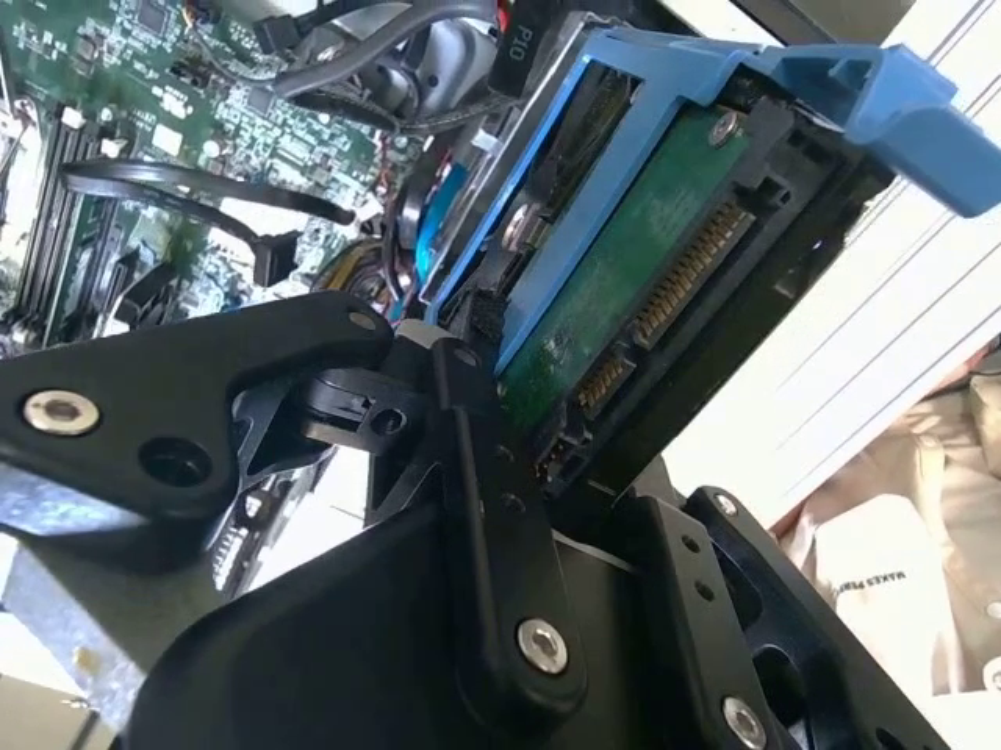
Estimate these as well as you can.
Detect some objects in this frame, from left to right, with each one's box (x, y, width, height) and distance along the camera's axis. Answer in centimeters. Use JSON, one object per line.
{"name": "green motherboard", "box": [0, 0, 421, 316], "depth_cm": 31.2}
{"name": "black cable", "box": [63, 159, 292, 66], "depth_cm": 21.3}
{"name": "black cable", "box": [63, 166, 200, 82], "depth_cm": 20.1}
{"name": "black cable", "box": [186, 23, 88, 66], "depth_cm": 30.7}
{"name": "black cable", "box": [382, 195, 23, 105], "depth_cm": 28.2}
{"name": "black cable", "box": [389, 66, 35, 46], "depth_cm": 31.1}
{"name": "black cable", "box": [402, 27, 30, 45], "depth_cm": 31.1}

